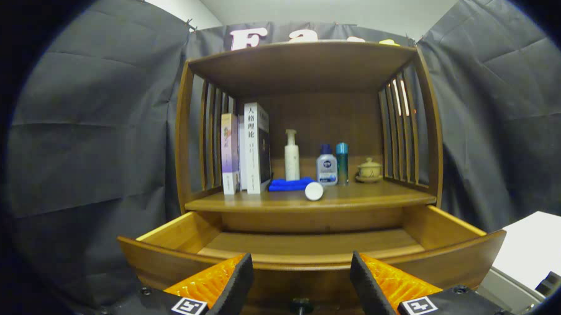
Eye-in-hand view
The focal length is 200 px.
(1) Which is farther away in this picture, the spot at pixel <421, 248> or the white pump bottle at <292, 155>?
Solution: white pump bottle at <292, 155>
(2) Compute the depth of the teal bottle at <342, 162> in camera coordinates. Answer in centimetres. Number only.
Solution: 58.5
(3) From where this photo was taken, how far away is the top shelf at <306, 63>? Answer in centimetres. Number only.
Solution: 46.2
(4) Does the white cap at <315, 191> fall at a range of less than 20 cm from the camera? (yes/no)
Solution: no
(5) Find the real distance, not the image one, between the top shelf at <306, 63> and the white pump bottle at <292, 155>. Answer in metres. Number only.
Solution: 0.302
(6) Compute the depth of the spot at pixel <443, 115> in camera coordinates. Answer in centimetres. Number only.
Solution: 93.5
